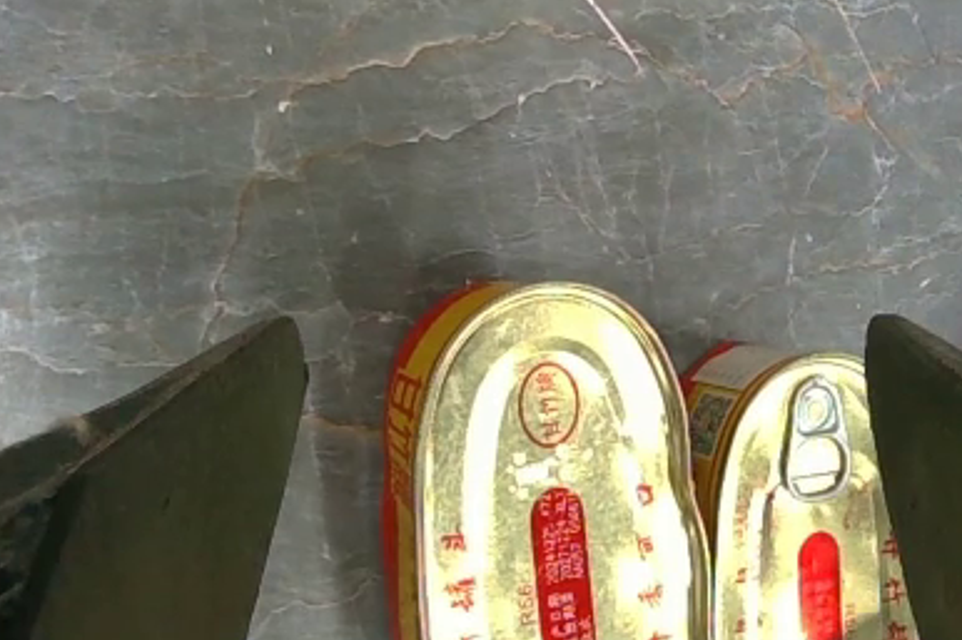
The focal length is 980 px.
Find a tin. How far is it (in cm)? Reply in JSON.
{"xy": [547, 564], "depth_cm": 22.3}
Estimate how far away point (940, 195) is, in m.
0.332
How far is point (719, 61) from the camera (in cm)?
29.6
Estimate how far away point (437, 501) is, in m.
0.211
